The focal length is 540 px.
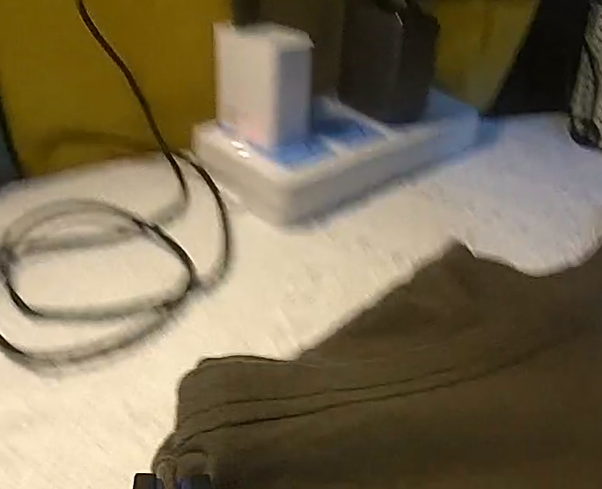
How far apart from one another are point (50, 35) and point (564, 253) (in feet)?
0.955

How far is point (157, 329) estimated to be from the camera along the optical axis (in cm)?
20.0

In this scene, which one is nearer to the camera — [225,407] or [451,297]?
[225,407]

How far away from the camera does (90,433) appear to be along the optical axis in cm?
15.9

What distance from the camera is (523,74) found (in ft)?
1.313

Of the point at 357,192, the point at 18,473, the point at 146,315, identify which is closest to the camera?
the point at 18,473

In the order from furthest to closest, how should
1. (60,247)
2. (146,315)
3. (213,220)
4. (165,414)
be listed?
(213,220) → (60,247) → (146,315) → (165,414)

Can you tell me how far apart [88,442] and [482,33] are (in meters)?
0.358

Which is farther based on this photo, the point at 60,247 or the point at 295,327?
the point at 60,247

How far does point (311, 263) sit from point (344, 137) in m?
0.085

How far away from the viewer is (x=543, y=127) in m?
0.419

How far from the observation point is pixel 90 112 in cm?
28.0

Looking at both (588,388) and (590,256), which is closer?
(588,388)

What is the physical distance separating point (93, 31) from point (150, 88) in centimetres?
4.9

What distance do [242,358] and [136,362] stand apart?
0.128 ft

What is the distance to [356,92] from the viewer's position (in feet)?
1.026

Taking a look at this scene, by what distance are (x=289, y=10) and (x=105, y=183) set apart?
143mm

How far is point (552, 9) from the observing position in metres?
0.355

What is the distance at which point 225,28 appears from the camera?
10.08 inches

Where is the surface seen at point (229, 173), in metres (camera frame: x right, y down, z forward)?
(-0.036, -0.037, 0.274)

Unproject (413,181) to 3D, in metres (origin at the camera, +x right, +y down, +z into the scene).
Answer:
(0.067, -0.038, 0.314)

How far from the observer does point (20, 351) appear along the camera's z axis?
0.179 m

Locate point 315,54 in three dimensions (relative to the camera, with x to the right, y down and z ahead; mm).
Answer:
(13, -116, 317)
